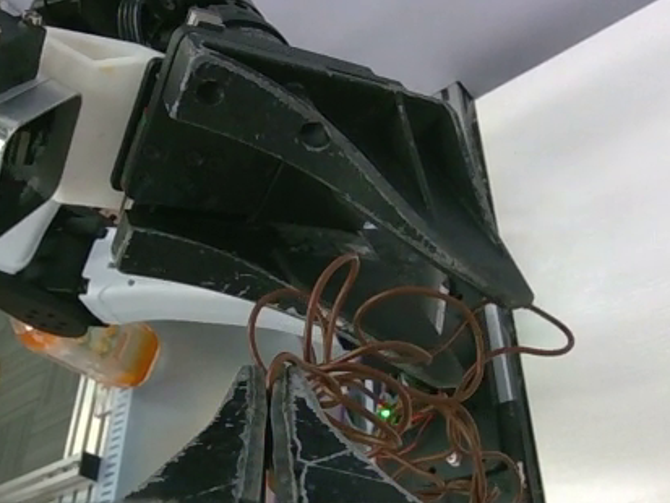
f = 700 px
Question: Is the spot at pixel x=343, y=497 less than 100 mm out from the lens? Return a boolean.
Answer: true

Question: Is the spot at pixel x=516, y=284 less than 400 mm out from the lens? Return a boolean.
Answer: true

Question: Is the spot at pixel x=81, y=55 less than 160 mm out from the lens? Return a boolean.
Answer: false

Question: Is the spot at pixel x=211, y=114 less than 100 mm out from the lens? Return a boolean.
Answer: false

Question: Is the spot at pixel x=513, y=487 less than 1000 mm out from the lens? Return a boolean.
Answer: true

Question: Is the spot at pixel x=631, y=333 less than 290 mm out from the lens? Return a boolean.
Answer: false

